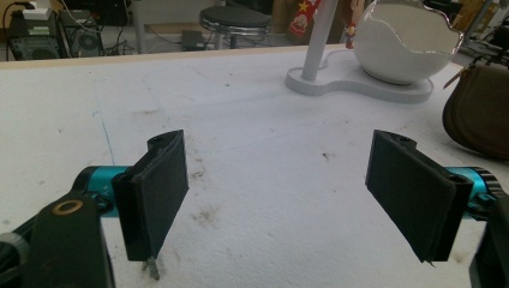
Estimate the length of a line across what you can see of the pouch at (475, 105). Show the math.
Physical size: about 8.8 cm
Edges: (475, 66), (475, 150)
Size in pixels = 150 - 66 = 84 px
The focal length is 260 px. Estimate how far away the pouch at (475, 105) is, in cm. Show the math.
Distance = focal length * physical size / size in pixels = 260 * 8.8 / 84 = 27.2 cm
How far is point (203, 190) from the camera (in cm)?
19.2
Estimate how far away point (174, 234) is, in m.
0.161
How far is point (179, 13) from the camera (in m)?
2.083
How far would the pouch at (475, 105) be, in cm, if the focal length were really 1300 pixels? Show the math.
Distance = focal length * physical size / size in pixels = 1300 * 8.8 / 84 = 136.2 cm
